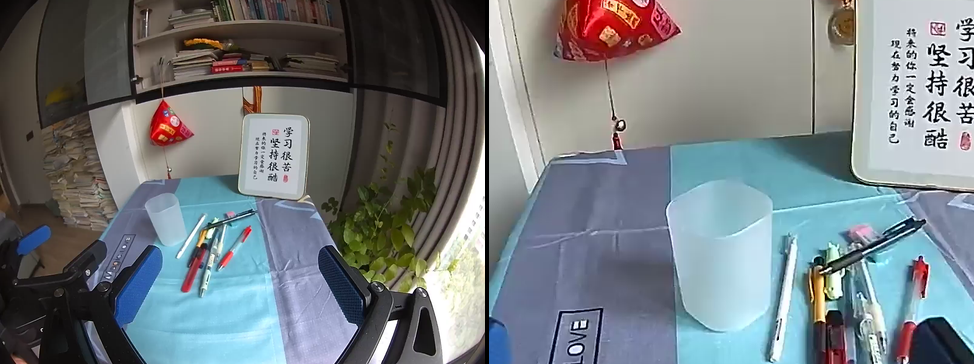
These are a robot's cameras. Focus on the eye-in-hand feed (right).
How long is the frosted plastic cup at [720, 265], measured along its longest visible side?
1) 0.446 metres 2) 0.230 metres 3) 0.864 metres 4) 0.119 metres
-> 4
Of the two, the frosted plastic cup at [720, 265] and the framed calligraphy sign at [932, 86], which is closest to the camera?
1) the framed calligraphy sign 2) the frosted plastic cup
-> 2
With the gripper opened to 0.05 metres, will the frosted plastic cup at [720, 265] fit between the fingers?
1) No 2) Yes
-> 1
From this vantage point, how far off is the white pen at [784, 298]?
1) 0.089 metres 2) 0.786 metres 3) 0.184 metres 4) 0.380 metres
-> 4
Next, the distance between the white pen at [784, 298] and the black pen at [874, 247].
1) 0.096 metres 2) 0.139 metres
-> 1
